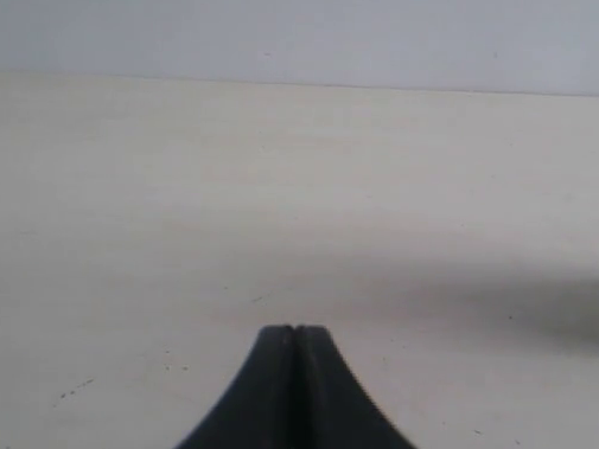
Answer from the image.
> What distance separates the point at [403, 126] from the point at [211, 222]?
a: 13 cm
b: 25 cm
b: 25 cm
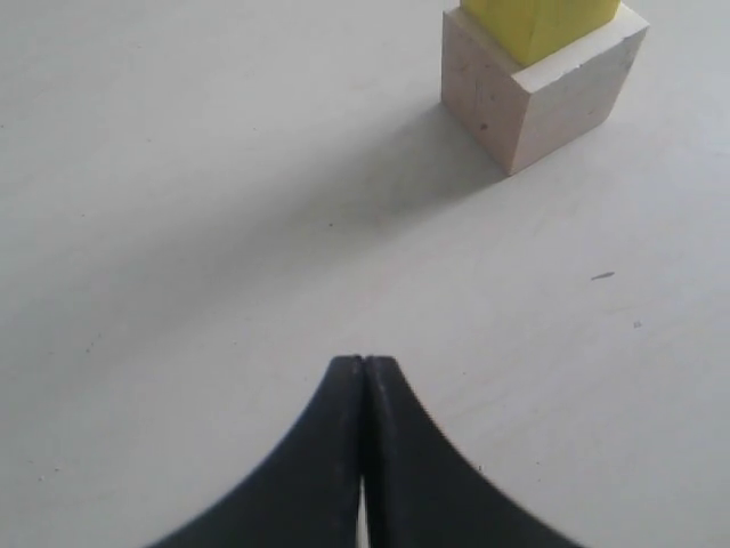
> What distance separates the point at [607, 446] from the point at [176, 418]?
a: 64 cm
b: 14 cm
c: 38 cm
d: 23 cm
d: 23 cm
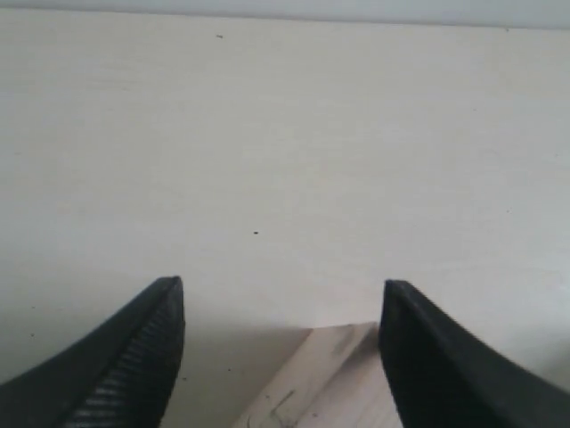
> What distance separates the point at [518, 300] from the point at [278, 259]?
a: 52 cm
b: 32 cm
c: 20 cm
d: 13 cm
d: 13 cm
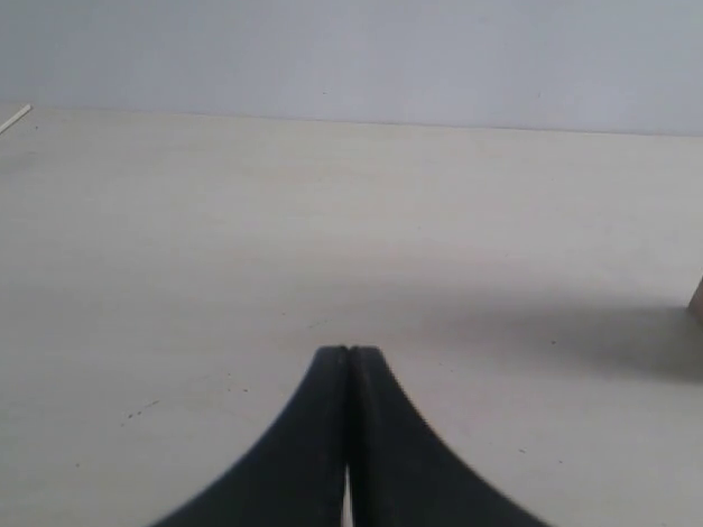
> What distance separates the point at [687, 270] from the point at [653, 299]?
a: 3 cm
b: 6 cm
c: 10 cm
b: 6 cm
